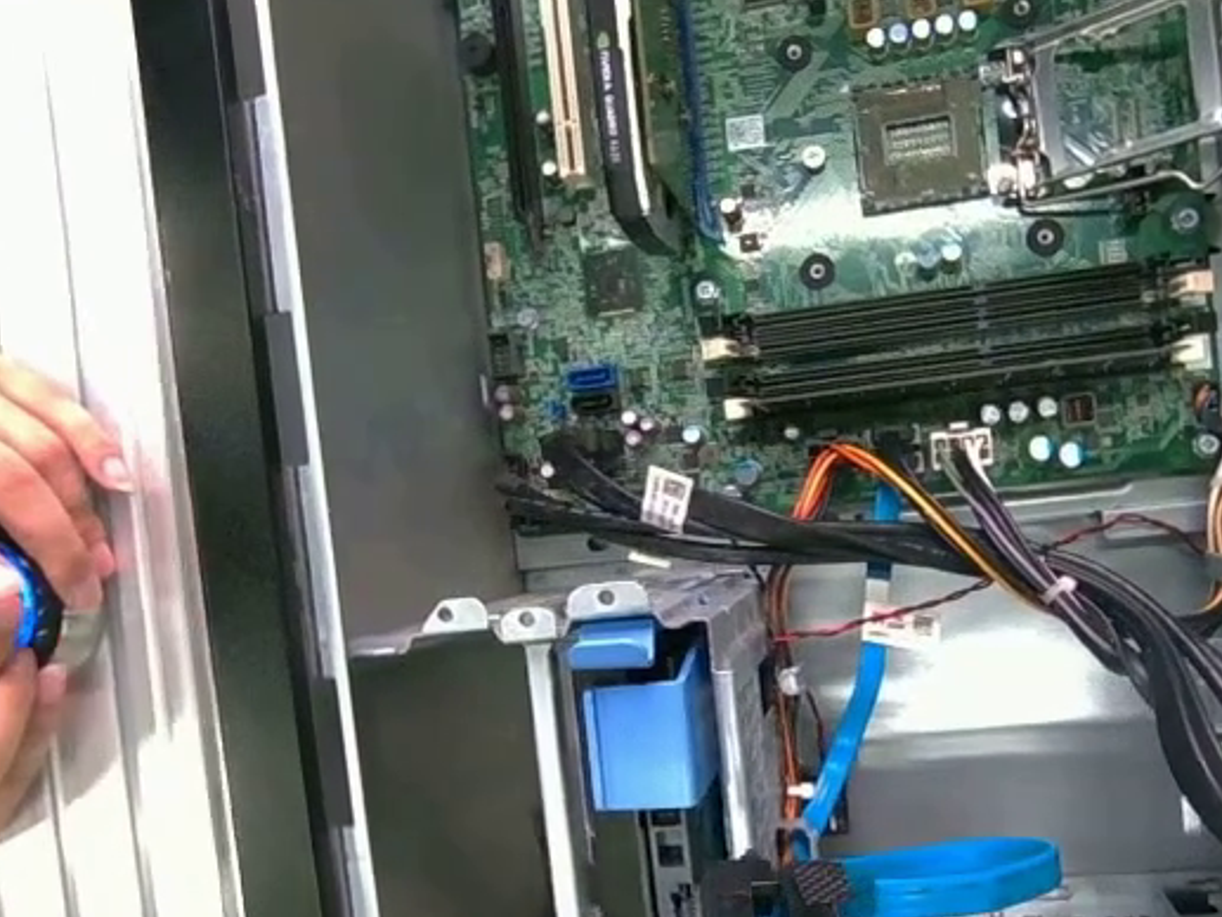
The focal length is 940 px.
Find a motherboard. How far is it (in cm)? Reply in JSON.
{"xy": [889, 209], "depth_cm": 31.4}
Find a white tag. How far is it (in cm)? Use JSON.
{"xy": [670, 492], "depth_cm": 26.1}
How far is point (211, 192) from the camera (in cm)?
18.7
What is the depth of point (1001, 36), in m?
0.306
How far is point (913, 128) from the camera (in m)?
0.311
